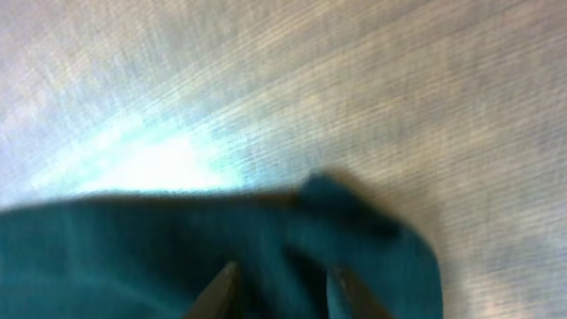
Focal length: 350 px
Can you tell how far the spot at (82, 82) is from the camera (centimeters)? 19.7 centimeters
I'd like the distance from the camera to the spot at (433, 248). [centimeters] 13.0 centimeters
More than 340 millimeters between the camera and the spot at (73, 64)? no
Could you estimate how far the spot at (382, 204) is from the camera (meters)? 0.136 meters
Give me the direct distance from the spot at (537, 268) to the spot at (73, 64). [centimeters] 24.2 centimeters
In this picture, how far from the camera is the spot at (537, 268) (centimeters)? 11.7 centimeters
